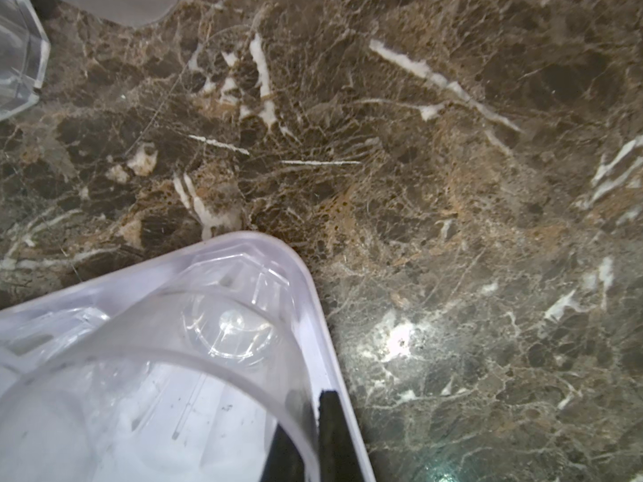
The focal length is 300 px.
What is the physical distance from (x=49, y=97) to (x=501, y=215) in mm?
233

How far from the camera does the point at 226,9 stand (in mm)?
138

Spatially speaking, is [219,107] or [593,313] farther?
[593,313]

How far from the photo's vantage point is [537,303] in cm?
16.9

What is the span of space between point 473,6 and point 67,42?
19.2 cm

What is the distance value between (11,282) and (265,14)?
7.30 inches

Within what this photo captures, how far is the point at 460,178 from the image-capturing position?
0.156m

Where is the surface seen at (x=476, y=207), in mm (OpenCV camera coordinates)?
(80, -16, 159)

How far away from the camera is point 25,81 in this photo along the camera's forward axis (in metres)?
0.136

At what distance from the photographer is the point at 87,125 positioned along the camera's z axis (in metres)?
0.145

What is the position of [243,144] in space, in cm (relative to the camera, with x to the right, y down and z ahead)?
(-3.9, -4.5, 14.9)

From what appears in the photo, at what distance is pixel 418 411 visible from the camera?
17.8cm

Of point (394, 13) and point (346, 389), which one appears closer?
point (394, 13)

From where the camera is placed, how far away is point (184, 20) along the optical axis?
13.8 centimetres

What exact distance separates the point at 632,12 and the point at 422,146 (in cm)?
11.2

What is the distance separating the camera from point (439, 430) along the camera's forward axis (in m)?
0.181

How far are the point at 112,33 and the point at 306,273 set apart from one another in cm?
14.1

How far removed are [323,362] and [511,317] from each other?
107 millimetres

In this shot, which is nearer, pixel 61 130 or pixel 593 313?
pixel 61 130

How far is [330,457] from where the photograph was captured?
0.223 feet

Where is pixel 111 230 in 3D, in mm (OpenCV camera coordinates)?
(-110, -5, 154)
